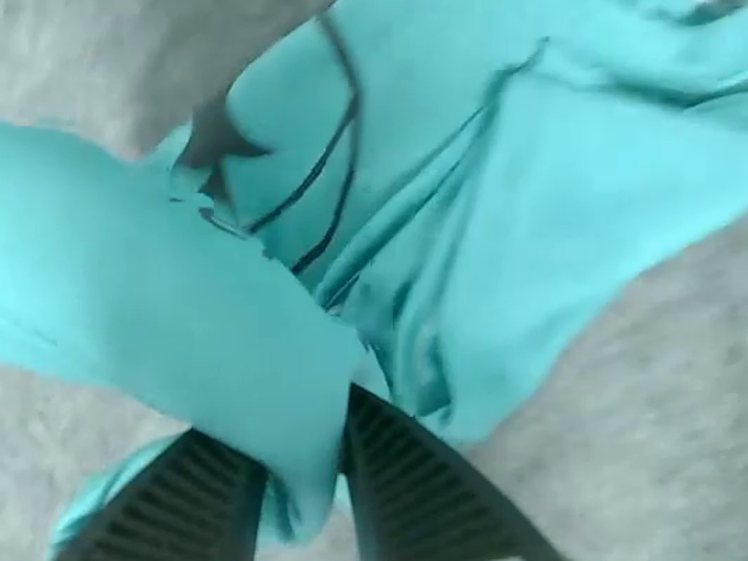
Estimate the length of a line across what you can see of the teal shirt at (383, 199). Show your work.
Actual size: about 13.0 cm
Edge pixels: (316, 15), (472, 441)
Size in the image = sqrt((472 - 316)^2 + (441 - 15)^2) = 454 px
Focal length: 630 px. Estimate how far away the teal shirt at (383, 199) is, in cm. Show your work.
Distance from the camera = focal length * actual size / size in the image = 630 * 13.0 / 454 = 18.0 cm
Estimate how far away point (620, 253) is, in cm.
17.1
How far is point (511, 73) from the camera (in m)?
0.170
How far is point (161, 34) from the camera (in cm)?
17.9
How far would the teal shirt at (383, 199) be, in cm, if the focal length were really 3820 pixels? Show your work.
Distance from the camera = focal length * actual size / size in the image = 3820 * 13.0 / 454 = 109.4 cm
